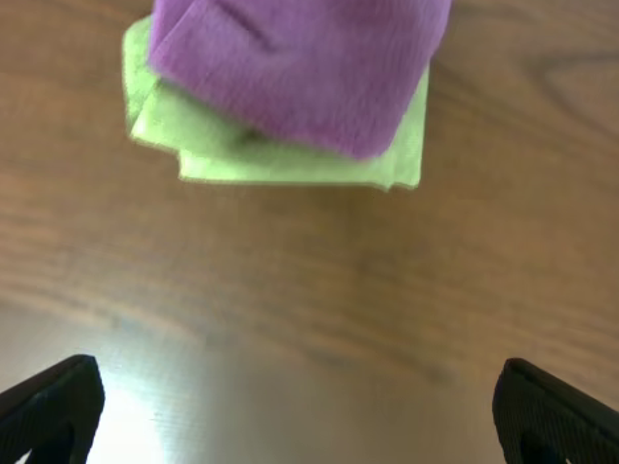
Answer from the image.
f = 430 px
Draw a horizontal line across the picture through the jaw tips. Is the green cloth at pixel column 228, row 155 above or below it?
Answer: Above.
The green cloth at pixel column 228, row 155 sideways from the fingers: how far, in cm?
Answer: 3.6 cm left.
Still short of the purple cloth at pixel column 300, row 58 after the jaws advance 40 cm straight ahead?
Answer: No.
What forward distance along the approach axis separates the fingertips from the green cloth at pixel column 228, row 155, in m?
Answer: 0.158 m.
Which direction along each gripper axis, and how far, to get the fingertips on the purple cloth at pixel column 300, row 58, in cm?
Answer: 0.4 cm right; 5.3 cm up; 16.4 cm forward.
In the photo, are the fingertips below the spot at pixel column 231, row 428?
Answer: No.
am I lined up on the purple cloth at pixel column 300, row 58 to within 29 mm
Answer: No.
